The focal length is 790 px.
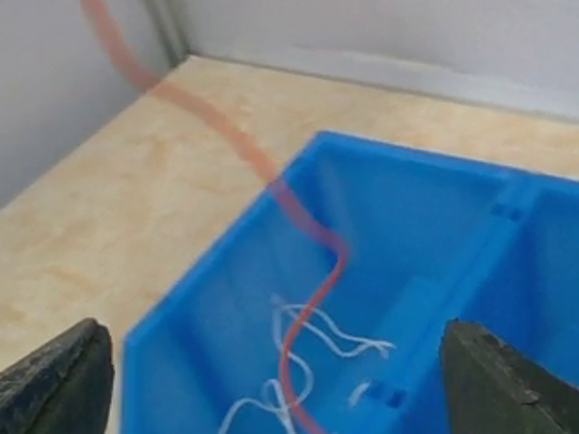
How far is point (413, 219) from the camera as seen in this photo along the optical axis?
20.62 inches

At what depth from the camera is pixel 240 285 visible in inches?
19.35

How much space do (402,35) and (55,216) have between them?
37.2 centimetres

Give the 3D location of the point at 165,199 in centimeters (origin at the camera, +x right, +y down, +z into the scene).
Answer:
(-11.3, -1.6, 72.2)

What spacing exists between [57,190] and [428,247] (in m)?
0.41

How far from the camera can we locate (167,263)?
65.5 centimetres

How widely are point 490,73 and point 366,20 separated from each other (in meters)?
0.14

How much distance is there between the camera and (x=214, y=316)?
47.8 centimetres

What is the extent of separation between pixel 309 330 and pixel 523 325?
148mm

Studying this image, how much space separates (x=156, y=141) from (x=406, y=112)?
25.3 cm

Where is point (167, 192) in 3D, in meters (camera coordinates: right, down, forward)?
(-0.113, -0.023, 0.731)

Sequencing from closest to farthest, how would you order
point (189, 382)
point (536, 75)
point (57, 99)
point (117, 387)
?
point (189, 382) < point (117, 387) < point (536, 75) < point (57, 99)

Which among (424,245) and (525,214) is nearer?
(525,214)

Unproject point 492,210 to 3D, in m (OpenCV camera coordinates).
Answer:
(0.113, -0.004, 0.441)

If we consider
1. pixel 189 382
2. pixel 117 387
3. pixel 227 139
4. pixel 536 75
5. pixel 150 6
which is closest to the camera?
pixel 189 382

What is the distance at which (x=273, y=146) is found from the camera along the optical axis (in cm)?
74.4

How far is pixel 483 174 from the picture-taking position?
464mm

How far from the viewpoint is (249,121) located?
788 millimetres

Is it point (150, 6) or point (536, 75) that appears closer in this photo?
point (536, 75)

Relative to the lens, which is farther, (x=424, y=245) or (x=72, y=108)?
(x=72, y=108)

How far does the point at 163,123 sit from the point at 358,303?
14.18 inches

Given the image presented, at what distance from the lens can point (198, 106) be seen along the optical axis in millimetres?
838

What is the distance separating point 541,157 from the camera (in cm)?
63.8
